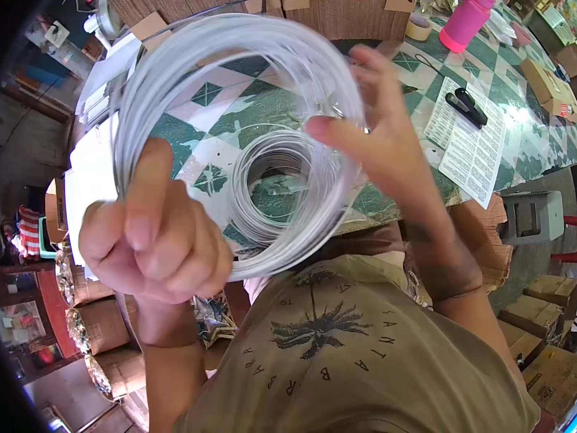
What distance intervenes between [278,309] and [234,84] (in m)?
0.487

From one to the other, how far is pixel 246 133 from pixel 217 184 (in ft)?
0.398

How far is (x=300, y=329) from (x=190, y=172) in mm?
379

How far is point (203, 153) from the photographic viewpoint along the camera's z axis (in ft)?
1.457

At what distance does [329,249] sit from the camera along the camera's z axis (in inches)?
22.01

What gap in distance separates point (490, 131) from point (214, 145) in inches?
27.17

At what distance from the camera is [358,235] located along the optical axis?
54.4 centimetres

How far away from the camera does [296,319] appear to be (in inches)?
11.57

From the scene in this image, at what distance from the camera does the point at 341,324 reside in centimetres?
24.7

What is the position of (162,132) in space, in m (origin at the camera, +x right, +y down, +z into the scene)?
(-0.320, -0.204, 0.461)

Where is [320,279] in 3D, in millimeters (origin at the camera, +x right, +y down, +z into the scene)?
(55, 113, 384)

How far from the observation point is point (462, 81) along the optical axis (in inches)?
14.79

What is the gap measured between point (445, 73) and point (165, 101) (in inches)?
29.32

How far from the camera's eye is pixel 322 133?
0.521ft

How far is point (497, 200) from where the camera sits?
23.14 inches

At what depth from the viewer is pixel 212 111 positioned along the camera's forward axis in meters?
0.452

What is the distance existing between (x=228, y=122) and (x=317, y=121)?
1.152ft

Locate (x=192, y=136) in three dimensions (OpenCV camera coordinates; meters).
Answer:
(-0.224, -0.179, 0.450)
